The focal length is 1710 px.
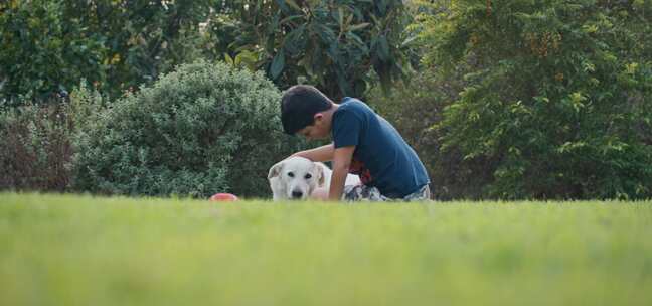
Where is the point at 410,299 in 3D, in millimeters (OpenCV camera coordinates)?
(270, 471, 5492)

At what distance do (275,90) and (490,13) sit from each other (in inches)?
179

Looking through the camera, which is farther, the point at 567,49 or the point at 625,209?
the point at 567,49

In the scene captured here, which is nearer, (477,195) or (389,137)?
(389,137)

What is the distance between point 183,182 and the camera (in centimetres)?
1969

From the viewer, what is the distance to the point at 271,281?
5.90 metres

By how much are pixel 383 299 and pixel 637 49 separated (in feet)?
66.8

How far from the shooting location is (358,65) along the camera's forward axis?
26.5 m

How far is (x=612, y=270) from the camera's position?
680 centimetres

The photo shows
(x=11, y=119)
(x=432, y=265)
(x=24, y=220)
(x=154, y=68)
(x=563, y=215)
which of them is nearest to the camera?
(x=432, y=265)

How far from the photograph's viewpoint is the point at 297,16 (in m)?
24.2

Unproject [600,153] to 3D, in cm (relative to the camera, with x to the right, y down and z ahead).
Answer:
(385, 1, 2400)

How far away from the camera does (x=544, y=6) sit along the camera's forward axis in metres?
24.5

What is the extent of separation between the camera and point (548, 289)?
6.00 meters

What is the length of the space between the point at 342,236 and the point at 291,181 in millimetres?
8218

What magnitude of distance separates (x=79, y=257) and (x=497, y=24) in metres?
19.4

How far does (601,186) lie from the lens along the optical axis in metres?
24.7

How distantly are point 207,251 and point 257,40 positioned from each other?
762 inches

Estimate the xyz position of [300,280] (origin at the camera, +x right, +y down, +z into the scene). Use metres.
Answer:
(-0.09, 0.44, 5.91)

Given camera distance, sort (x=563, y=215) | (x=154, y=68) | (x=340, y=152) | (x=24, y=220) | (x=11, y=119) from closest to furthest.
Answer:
(x=24, y=220) < (x=563, y=215) < (x=340, y=152) < (x=11, y=119) < (x=154, y=68)

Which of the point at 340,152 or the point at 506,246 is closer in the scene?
the point at 506,246

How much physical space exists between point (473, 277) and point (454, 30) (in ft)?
64.3

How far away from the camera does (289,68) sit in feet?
86.1
